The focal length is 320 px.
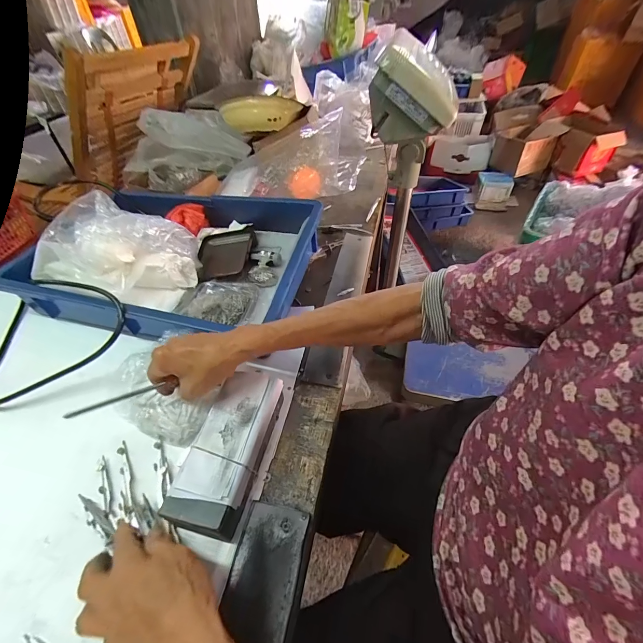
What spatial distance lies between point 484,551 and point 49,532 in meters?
0.40

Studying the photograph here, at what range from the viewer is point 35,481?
1.125 ft

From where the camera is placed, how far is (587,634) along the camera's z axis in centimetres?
16.5

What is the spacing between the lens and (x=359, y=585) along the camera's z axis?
0.42 m

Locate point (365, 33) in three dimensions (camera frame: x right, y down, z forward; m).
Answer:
(0.221, -1.450, 1.634)

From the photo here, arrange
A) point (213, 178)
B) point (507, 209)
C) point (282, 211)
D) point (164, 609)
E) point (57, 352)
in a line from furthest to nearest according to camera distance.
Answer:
point (507, 209) > point (213, 178) > point (282, 211) > point (57, 352) > point (164, 609)

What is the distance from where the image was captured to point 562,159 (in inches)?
70.20

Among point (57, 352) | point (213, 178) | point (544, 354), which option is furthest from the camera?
point (213, 178)

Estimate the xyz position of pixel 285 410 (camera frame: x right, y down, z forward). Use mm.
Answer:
(-43, 106, 385)

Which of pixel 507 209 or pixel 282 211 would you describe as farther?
pixel 507 209

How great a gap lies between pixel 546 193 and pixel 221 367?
1.53m

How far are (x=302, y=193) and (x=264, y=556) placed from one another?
0.55 metres

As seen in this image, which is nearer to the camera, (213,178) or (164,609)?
(164,609)

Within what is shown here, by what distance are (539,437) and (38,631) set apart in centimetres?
41.5

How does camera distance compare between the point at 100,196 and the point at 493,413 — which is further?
the point at 100,196

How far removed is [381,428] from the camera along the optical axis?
0.53 meters

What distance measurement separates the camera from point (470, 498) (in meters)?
0.29

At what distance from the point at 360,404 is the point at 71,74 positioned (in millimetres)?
1305

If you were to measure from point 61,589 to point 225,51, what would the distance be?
6.515 ft

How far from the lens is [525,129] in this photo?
192.6 cm

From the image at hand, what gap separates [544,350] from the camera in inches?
9.56

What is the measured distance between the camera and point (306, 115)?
81.7 centimetres

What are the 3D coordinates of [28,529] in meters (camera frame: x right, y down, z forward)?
(-0.282, 0.200, 0.312)
